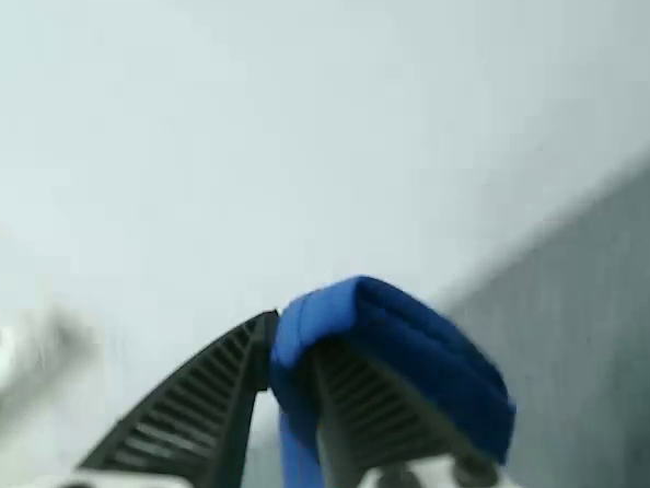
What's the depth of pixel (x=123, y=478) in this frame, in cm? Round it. 7 centimeters
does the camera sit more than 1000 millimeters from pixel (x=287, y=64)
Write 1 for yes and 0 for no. 0
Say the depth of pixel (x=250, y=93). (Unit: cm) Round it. 46 centimeters
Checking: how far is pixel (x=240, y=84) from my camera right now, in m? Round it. 0.45 meters
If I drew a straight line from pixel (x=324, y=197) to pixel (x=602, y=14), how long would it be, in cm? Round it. 30 centimeters
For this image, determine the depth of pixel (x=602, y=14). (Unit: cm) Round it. 44 centimeters
